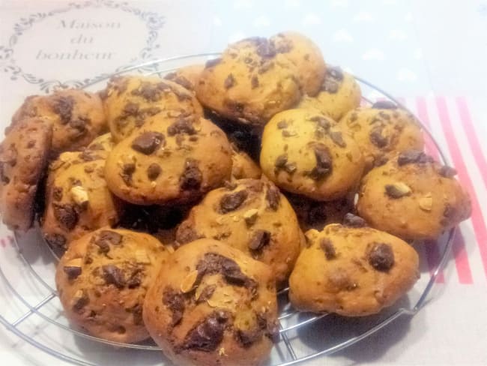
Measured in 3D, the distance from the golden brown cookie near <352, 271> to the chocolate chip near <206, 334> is 0.09 m.
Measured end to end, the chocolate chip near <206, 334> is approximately 0.03 m.
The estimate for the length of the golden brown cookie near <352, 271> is 0.07 m.
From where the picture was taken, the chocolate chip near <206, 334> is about 0.43 m away.
